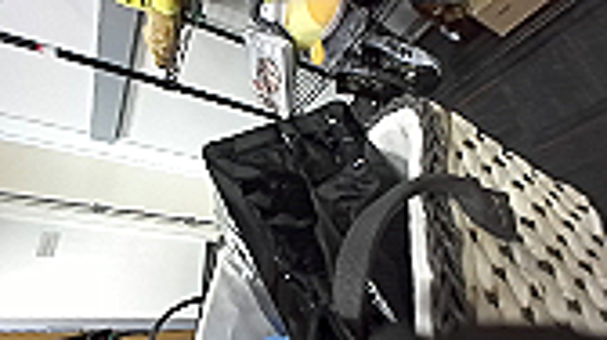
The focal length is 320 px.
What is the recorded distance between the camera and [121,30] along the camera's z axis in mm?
1317

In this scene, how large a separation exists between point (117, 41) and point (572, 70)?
165.3 centimetres

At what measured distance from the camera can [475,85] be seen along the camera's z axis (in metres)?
1.170

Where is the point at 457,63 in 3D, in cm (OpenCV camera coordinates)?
(64.8, -43.8, 125.6)

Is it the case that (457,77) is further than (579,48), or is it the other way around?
(457,77)

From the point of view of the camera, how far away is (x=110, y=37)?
133.5 cm

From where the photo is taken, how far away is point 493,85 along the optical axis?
3.629 feet

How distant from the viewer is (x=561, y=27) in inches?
37.40

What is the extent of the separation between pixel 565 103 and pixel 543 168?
196 mm

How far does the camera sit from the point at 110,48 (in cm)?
137.2

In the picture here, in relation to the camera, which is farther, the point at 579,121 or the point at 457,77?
the point at 457,77

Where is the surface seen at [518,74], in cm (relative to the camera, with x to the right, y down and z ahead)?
(74.0, -32.6, 103.7)

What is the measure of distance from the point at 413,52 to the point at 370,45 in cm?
15.1

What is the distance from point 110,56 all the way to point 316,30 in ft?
3.309

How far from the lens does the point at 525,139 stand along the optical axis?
3.215ft

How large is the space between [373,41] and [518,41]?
1.569 ft

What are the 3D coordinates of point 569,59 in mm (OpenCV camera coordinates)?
(804, -332, 917)

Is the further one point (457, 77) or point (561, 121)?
point (457, 77)

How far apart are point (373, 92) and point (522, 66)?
18.82 inches

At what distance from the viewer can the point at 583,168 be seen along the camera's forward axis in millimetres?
838

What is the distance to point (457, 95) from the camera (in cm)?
122.9
